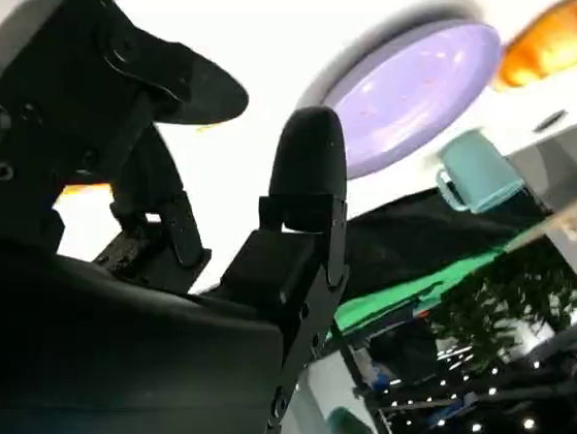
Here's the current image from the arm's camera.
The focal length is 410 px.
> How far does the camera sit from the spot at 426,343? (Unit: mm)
Roughly 3337 mm.
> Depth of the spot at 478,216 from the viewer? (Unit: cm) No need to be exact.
Roughly 109 cm.
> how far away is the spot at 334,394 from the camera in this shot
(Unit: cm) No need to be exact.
Roughly 175 cm.
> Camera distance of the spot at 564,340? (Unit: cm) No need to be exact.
Roughly 461 cm.
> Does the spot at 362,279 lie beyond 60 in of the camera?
No.
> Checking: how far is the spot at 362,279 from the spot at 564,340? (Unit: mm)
Roughly 4881 mm.
